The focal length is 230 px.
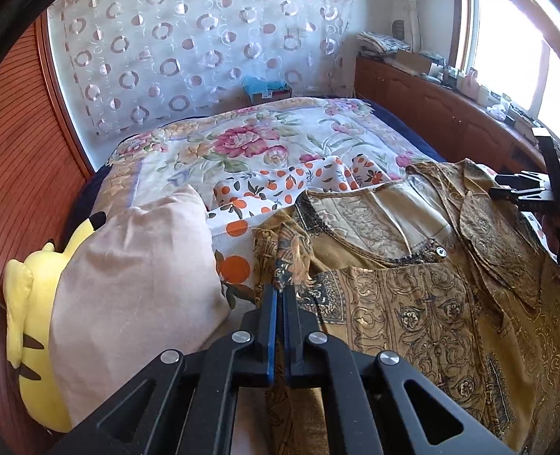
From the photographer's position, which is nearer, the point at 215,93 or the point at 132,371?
the point at 132,371

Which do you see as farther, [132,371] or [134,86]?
[134,86]

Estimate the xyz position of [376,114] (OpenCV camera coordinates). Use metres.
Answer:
(0.512, -0.609, 1.054)

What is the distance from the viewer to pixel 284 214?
0.20m

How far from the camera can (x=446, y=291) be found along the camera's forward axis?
14.8 centimetres

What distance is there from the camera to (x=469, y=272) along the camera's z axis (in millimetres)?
157

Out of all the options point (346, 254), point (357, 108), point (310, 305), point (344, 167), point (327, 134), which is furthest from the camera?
point (357, 108)

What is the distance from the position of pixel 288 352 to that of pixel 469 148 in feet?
5.17

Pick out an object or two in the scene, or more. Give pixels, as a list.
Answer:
- window [509, 42]

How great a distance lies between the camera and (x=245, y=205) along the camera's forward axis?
1.253 ft

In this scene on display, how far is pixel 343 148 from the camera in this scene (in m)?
0.80

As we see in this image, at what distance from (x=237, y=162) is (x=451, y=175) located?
0.63 meters

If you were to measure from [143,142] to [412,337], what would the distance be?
1.11 meters

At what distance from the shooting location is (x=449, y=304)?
0.14m

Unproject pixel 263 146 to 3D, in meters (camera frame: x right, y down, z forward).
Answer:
(-0.059, -0.291, 0.795)

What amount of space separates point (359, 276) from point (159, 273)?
137mm

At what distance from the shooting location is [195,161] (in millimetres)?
765

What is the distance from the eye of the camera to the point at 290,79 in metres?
1.58
